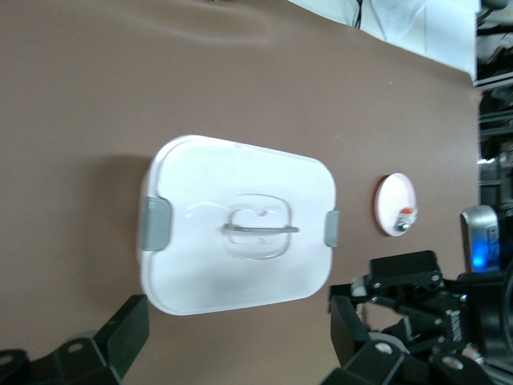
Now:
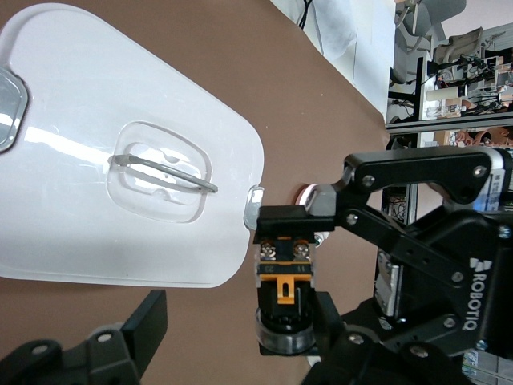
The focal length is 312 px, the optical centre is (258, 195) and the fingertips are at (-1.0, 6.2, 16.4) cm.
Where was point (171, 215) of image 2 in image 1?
[267, 252]
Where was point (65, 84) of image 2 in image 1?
[188, 191]
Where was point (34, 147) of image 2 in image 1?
[179, 238]
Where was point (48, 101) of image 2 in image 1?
[181, 206]
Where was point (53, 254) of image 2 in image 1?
[201, 298]
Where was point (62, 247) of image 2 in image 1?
[205, 293]
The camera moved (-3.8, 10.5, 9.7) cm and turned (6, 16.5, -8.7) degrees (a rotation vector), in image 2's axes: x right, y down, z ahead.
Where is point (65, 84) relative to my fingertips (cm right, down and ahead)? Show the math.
Same point in image 1: (188, 191)
Lens distortion: small
Without the rotation = (188, 191) rotated by (-6, -16.5, 8.7) degrees = (83, 206)
Disparity in y = 206 - 84 = 122 px
Pixels from centre = 206 - 195 = 11 px
Depth = (focal length * move down - pixels from centre * move ahead) / disparity = (312 * 10.5 - 11 * 9.7) / 122 = (3276 - 106.7) / 122 = 3169.3 / 122 = 26.0 cm
Right of the camera: about -16.4 cm
Down from the camera: about -9.4 cm
Offset = (right, down, depth) - fingertips = (-16.4, -9.4, 26.0) - (-1.0, 6.2, 16.4) = (-15.4, -15.6, 9.6) cm
Would the fingertips close on that exact spot? no
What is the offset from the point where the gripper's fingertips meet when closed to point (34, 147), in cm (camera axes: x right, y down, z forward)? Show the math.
Same point in image 1: (179, 238)
Lens distortion: small
Without the rotation = (179, 238) rotated by (-6, -16.5, 8.7) degrees = (61, 258)
Disparity in y = 258 - 147 = 111 px
Pixels from centre = 258 - 195 = 63 px
Depth = (focal length * move down - pixels from centre * move ahead) / disparity = (312 * 10.5 - 63 * 9.7) / 111 = (3276 - 611.1) / 111 = 2664.9 / 111 = 24.0 cm
Right of the camera: about -17.5 cm
Down from the camera: about -3.8 cm
Offset = (right, down, depth) - fingertips = (-17.5, -3.8, 24.0) - (-1.0, 6.2, 16.4) = (-16.5, -10.0, 7.6) cm
Would the fingertips close on that exact spot? no
